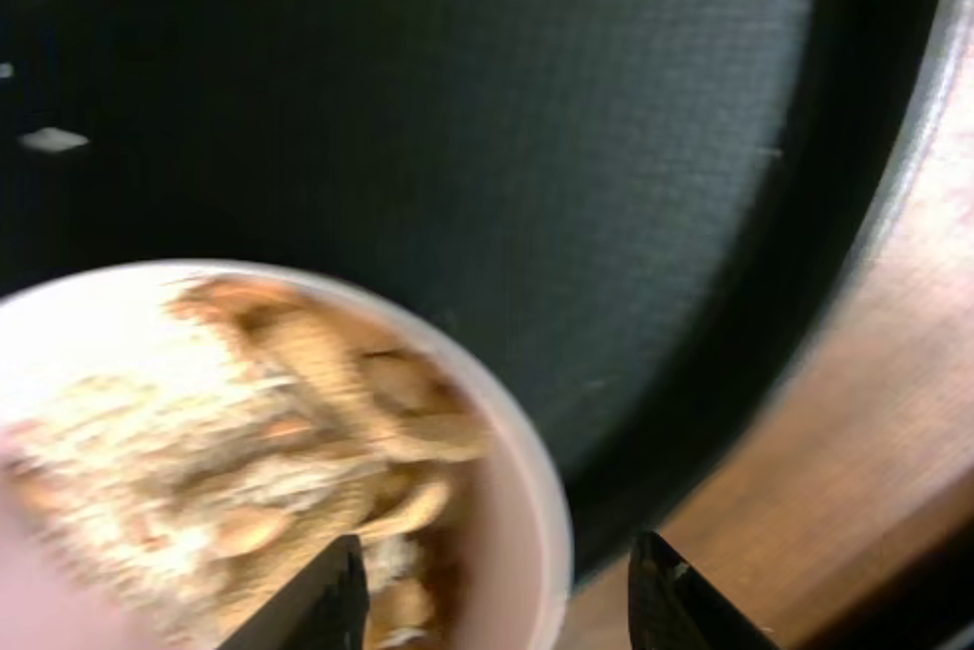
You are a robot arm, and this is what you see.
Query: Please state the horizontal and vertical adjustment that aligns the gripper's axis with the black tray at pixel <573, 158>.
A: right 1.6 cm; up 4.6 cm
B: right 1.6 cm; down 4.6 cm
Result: A
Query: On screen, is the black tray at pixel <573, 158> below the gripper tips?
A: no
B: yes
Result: A
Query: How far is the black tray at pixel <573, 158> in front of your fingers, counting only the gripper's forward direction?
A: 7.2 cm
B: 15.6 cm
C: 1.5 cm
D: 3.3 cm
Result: A
